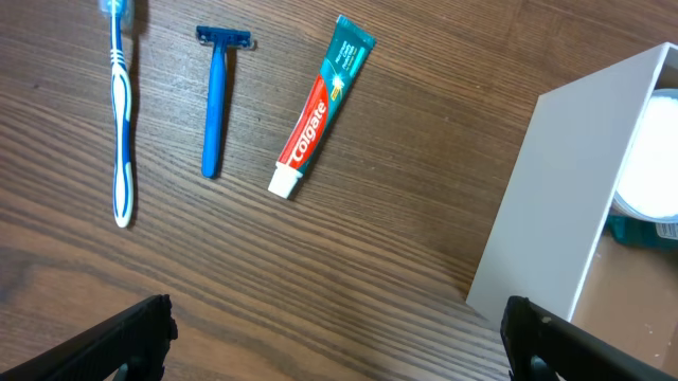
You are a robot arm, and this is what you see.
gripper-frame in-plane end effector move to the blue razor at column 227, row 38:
left 8.3 cm / up 6.2 cm
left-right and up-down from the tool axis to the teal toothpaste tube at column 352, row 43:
right 1.0 cm / up 5.8 cm
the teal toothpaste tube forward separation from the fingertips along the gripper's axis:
21.4 cm
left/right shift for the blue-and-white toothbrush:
left 16.1 cm
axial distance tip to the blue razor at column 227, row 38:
20.9 cm
